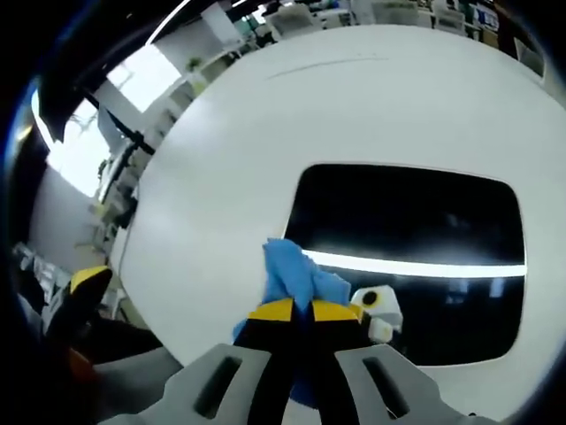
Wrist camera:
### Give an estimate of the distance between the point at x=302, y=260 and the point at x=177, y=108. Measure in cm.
approx. 484.9 centimeters

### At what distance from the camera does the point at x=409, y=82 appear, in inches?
approx. 7.6 inches

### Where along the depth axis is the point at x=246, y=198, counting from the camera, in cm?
approx. 20.4 centimeters

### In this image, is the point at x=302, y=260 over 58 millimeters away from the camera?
yep

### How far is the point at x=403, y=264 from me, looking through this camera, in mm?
approx. 113 millimeters

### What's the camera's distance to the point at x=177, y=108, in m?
approx. 3.192 meters

